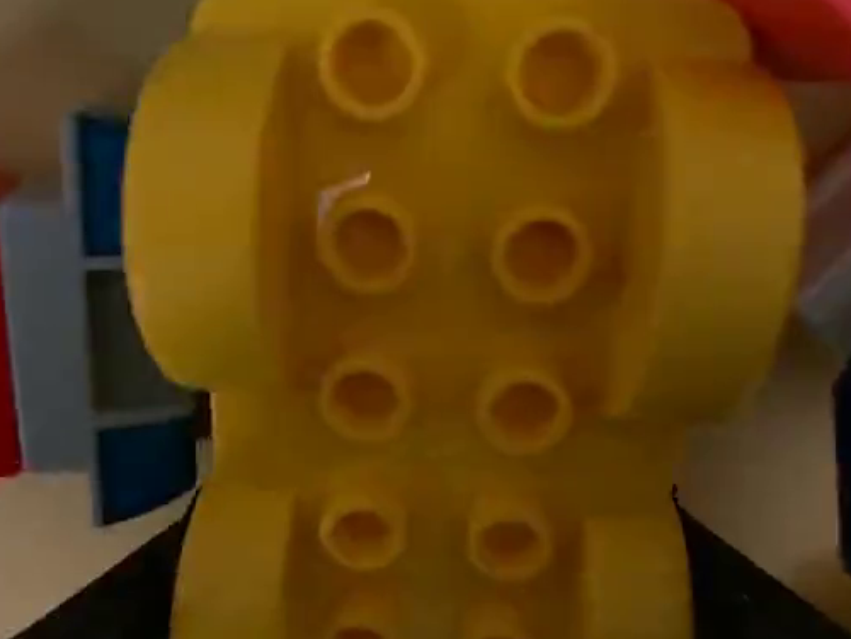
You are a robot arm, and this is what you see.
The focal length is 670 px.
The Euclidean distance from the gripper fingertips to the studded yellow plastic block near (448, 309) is 1.7 inches.
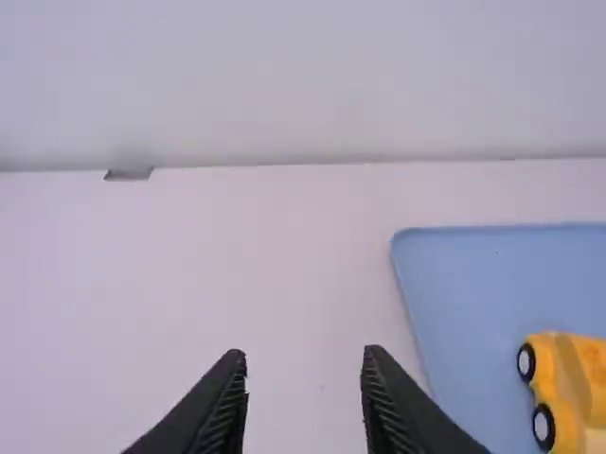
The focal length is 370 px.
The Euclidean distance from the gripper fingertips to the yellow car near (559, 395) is 9.5 inches.
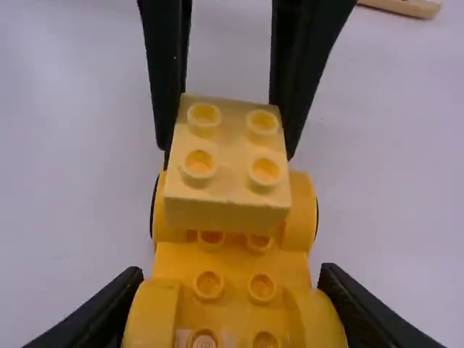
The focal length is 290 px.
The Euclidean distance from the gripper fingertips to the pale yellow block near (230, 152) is 1.8 inches.
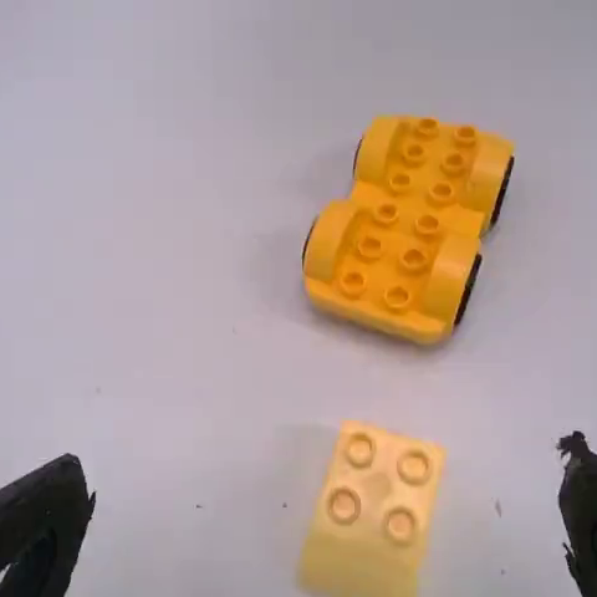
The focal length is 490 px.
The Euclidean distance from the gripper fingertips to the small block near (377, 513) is 1.6 inches.
